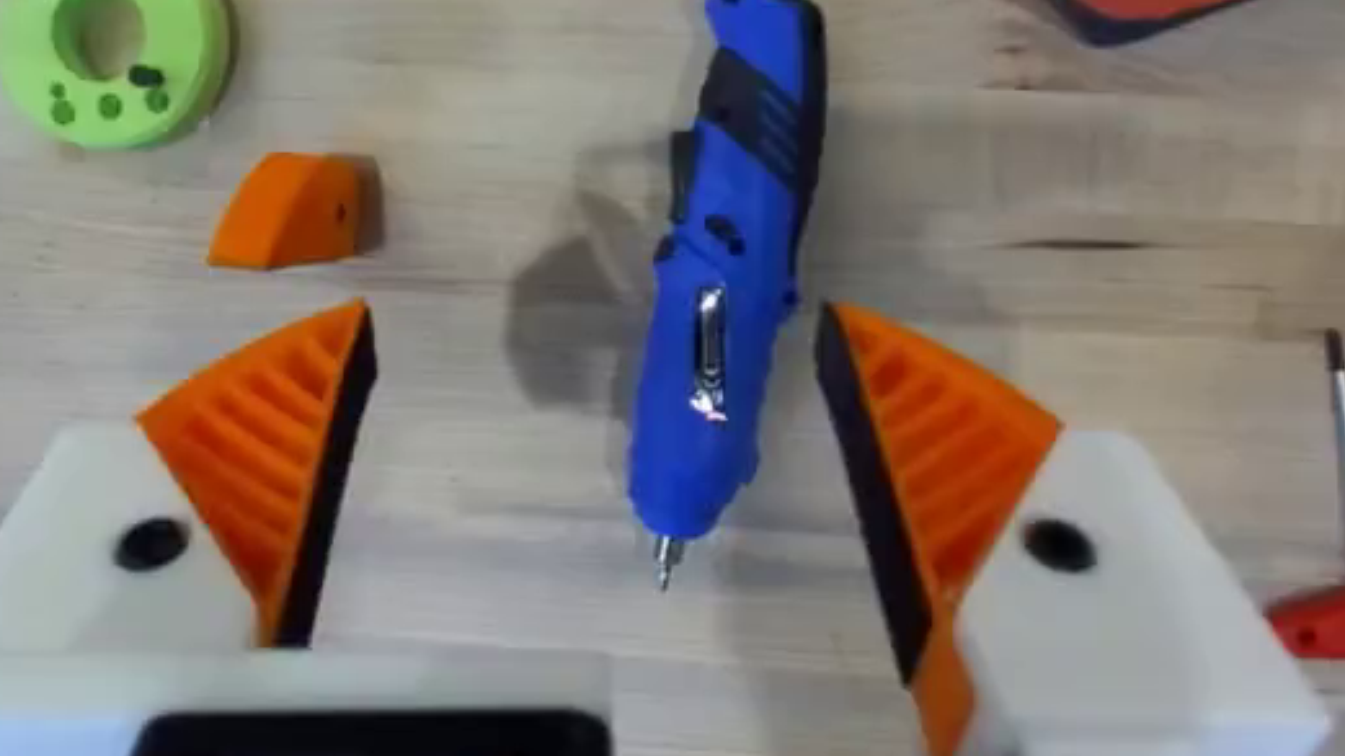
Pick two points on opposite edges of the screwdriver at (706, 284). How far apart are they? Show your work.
Real size ≈ 5.3 cm
Opposite edges: (653, 276), (796, 298)
Size in the image = √((796 - 653)² + (298 - 276)²) = 145 px
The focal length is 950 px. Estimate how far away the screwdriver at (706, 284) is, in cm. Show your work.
Distance = focal length × real size / size in the image = 950 × 5.3 / 145 = 34.7 cm
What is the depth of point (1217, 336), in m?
0.368
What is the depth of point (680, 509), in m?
0.345
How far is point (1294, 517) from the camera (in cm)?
37.2
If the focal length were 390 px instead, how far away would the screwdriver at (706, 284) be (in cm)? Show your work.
Distance = focal length × real size / size in the image = 390 × 5.3 / 145 = 14.3 cm
